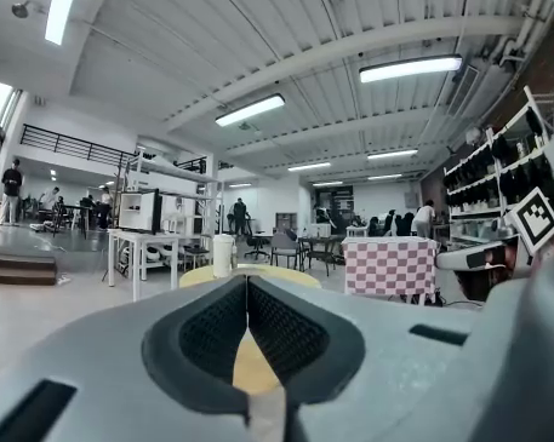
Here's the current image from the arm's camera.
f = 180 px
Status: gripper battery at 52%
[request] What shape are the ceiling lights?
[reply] The ceiling lights are long rectangles.
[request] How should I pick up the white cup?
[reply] Grip its sides gently and keep it upright.
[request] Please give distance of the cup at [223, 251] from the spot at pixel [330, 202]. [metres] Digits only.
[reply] 5.01
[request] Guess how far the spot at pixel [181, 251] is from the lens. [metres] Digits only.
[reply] 2.96
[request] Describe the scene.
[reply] This is a large, bright indoor workspace with a white ribbed ceiling and long lights. Several people are standing or gathered in the background among tables, chairs and shelves. A gripper with dark textured pads fills the foreground, with a white cup just beyond it.
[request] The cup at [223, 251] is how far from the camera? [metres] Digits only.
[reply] 0.75
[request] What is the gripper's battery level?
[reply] The gripper's battery is at 52%.
